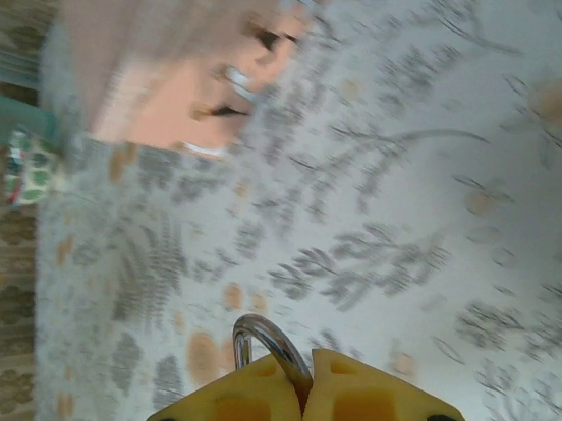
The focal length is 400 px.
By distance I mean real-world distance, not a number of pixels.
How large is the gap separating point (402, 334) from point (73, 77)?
24.02 inches

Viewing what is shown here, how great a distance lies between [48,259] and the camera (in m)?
0.618

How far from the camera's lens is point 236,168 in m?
0.267

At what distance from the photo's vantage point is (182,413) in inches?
2.60

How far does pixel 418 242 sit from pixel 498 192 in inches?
1.45

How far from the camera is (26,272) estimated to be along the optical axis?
731 millimetres

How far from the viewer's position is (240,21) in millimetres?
209

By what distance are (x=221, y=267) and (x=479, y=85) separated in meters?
0.188

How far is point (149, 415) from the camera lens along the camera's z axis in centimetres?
33.0

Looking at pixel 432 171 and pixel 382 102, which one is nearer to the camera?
pixel 432 171

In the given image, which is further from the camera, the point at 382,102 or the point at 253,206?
the point at 253,206

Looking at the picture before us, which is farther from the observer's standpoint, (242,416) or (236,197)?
(236,197)

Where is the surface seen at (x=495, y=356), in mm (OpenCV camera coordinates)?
(77, 53, 137)

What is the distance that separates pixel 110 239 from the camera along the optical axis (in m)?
0.430

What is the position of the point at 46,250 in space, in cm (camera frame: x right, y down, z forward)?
(-36.8, 6.3, 63.3)

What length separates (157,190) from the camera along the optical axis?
1.164 ft

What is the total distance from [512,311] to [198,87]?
191mm
